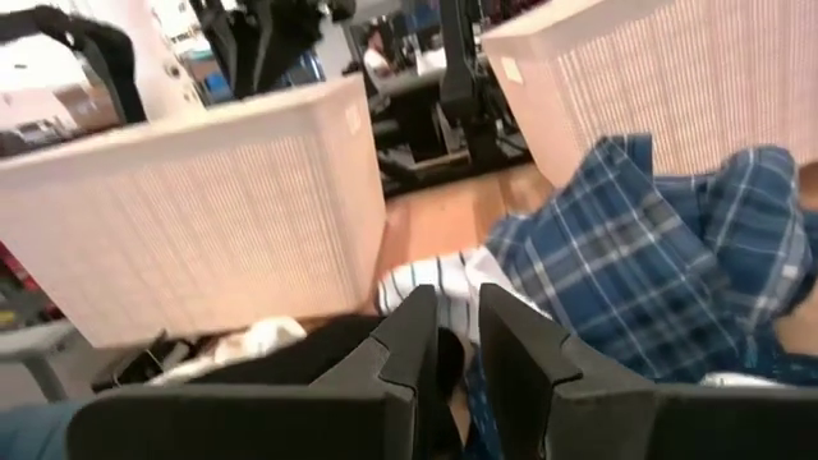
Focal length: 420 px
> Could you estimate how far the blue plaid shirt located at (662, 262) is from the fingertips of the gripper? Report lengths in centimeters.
Around 17.2 centimeters to the blue plaid shirt located at (662, 262).
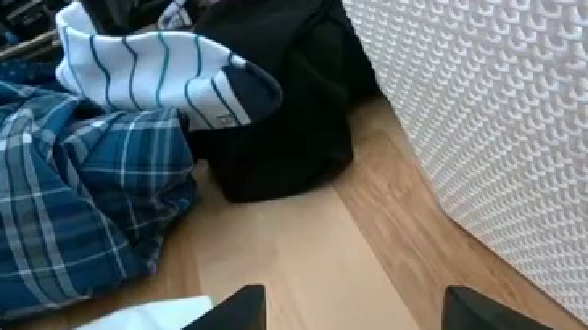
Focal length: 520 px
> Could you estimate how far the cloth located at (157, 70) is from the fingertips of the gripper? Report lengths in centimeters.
Around 26.3 centimeters to the cloth located at (157, 70).
